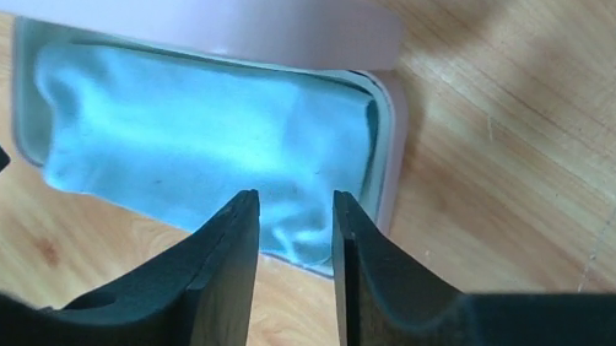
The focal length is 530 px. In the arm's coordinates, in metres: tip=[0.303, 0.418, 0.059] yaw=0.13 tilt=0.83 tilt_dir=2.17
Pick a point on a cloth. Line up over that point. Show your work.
Cloth: pixel (193, 131)
Spot straight below the gripper: (328, 185)
Error right in the picture ≈ -0.052 m
Error up in the picture ≈ 0.015 m
Picture right, in the arm's axes = (cos(yaw), sin(yaw)) = (cos(0.13), sin(0.13)) = (0.992, 0.130)
Picture up, in the arm's axes = (-sin(yaw), cos(yaw)) = (-0.130, 0.992)
Move = error right × picture right + error up × picture up = -0.052 × (0.992, 0.130) + 0.015 × (-0.130, 0.992) = (-0.054, 0.008) m
New position = tip + move = (0.303, 0.418) + (-0.054, 0.008) = (0.249, 0.426) m
Distance to move = √((-0.054)² + 0.008²) = 0.055 m
Lined up to begin with (within 0.02 m)? 0.055 ≥ 0.02, so no
